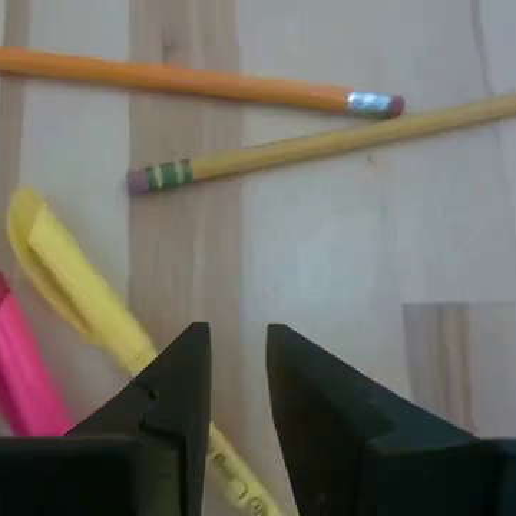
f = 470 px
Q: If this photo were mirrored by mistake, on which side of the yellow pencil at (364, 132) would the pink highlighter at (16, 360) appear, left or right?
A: Right
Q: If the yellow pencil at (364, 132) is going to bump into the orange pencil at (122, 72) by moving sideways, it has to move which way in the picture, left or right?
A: Left
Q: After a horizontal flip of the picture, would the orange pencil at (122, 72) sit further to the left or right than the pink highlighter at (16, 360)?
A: Left
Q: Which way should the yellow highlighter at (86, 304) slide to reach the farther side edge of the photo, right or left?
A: Right
